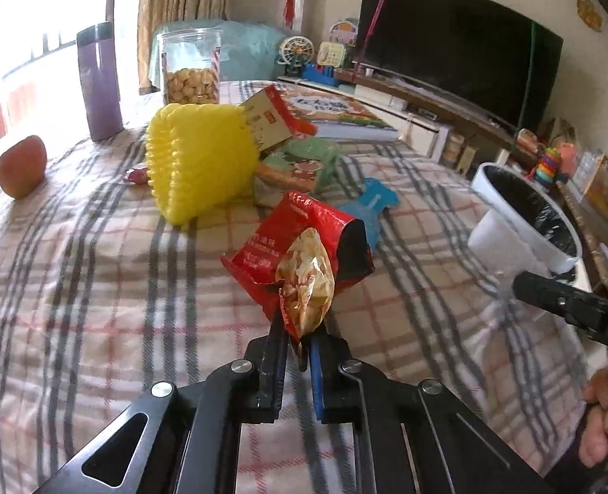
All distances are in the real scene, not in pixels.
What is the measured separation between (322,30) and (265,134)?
2.026 meters

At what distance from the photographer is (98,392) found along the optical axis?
9.1 centimetres

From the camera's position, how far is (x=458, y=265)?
0.620 feet

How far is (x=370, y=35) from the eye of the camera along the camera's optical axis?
1.096 meters

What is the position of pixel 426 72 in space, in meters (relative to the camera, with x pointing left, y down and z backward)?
(-0.720, -1.007, -1.144)

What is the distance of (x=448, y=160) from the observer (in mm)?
1235

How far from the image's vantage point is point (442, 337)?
0.140 m

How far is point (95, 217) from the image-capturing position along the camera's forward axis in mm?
165

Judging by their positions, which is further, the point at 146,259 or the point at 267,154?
the point at 267,154

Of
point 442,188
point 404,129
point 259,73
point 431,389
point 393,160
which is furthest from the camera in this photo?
point 259,73

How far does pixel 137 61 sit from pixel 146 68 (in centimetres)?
13.4

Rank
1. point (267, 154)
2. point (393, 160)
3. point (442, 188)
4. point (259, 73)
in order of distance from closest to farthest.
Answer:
point (267, 154), point (442, 188), point (393, 160), point (259, 73)

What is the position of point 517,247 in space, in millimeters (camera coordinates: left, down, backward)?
(-133, 0, -122)

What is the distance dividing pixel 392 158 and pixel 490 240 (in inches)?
7.33

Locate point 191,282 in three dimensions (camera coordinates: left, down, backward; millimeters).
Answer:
(69, 22, -149)

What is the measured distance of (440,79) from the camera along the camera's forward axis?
3.655 feet

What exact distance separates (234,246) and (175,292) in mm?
49

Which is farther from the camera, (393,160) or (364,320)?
(393,160)

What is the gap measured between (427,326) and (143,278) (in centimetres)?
18.1

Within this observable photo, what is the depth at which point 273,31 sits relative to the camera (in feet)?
4.732

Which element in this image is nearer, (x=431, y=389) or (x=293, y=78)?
(x=431, y=389)

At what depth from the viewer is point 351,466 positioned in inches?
3.49

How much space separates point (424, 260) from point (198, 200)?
0.169 metres
